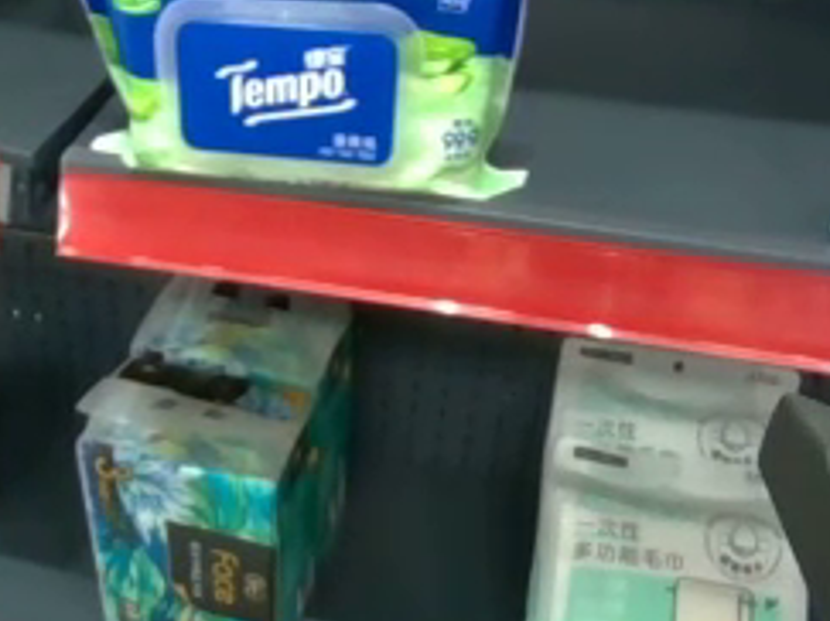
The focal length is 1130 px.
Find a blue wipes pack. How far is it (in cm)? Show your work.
Pixel: (305, 63)
Edge pixels: (101, 45), (514, 63)
Size in the image = √((514 - 101)² + (63 - 45)²) = 413 px
Actual size ≈ 17.9 cm
Depth = focal length · actual size / size in the image = 1130 · 17.9 / 413 = 49.0 cm
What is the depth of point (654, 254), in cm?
47.8
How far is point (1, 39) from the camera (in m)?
0.62
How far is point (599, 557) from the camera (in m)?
0.76
